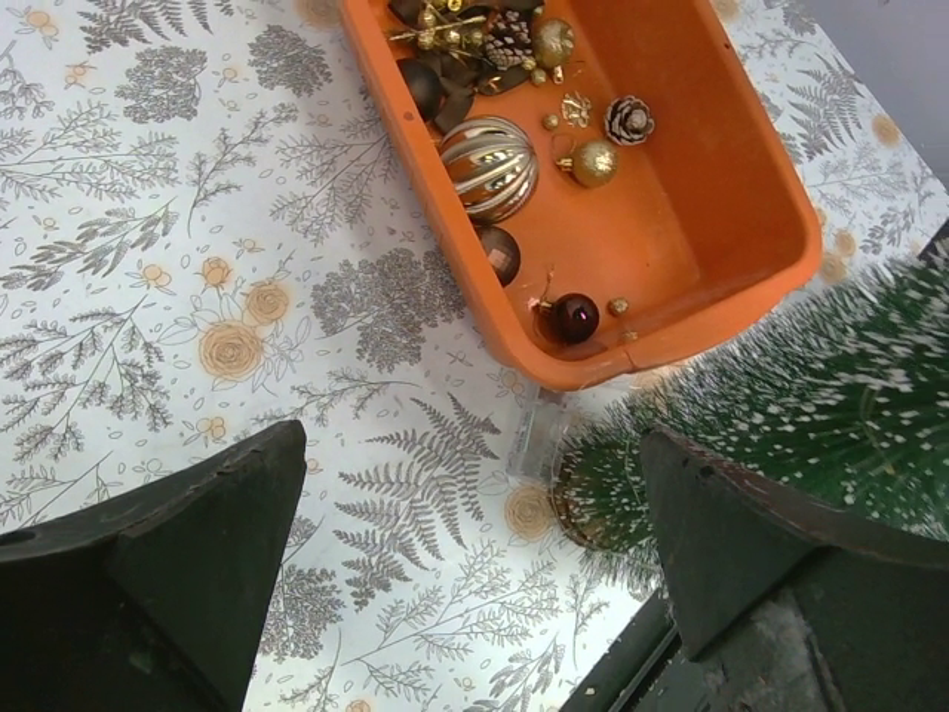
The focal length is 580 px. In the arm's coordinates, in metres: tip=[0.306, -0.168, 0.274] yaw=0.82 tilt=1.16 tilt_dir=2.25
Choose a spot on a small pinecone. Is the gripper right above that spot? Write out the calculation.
Small pinecone: pixel (509, 37)
Spot straight below the gripper: (354, 487)
Offset right in the image: about 0.096 m
Offset up in the image: about 0.363 m
Image right, in the arm's axes = (cos(yaw), sin(yaw)) = (cos(0.82), sin(0.82)) = (0.682, 0.731)
Image up, in the arm's axes = (-sin(yaw), cos(yaw)) = (-0.731, 0.682)
Move = offset right * image right + offset up * image up = 0.096 * (0.682, 0.731) + 0.363 * (-0.731, 0.682) = (-0.200, 0.318) m
New position = tip + move = (0.306, -0.168) + (-0.200, 0.318) = (0.106, 0.150) m
Length of the move = sqrt((-0.200)^2 + 0.318^2) = 0.376 m
Lined up (within 0.02 m)? 0.376 >= 0.02, so no
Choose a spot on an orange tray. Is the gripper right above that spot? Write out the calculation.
Orange tray: pixel (703, 230)
Spot straight below the gripper: (354, 487)
Offset right in the image: about 0.277 m
Offset up in the image: about 0.222 m
Image right, in the arm's axes = (cos(yaw), sin(yaw)) = (cos(0.82), sin(0.82)) = (0.682, 0.731)
Image up, in the arm's axes = (-sin(yaw), cos(yaw)) = (-0.731, 0.682)
Move = offset right * image right + offset up * image up = 0.277 * (0.682, 0.731) + 0.222 * (-0.731, 0.682) = (0.027, 0.354) m
New position = tip + move = (0.306, -0.168) + (0.027, 0.354) = (0.333, 0.186) m
Length of the move = sqrt(0.027^2 + 0.354^2) = 0.355 m
Lined up (within 0.02 m)? 0.355 >= 0.02, so no
